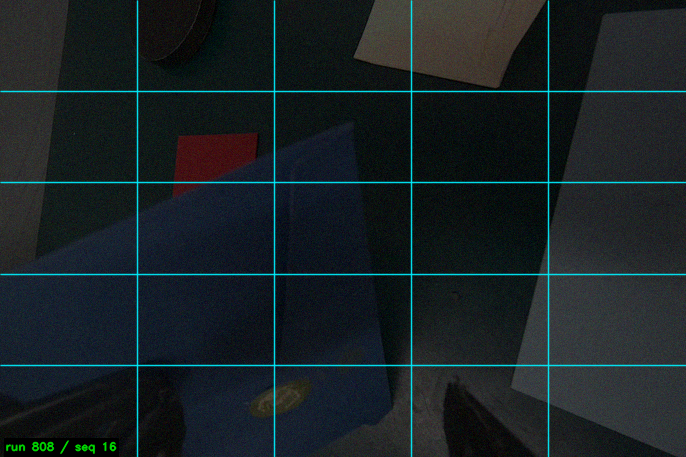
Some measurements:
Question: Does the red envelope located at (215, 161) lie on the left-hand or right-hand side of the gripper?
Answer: left

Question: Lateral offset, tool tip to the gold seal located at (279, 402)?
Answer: left 1.3 centimetres

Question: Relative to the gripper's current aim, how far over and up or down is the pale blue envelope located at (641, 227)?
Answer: right 18.2 centimetres, then up 1.7 centimetres

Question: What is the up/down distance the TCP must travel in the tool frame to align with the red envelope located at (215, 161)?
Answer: up 1.7 centimetres

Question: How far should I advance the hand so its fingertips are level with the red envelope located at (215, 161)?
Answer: 22.5 centimetres

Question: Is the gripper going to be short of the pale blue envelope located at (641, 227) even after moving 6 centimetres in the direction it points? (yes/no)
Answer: yes

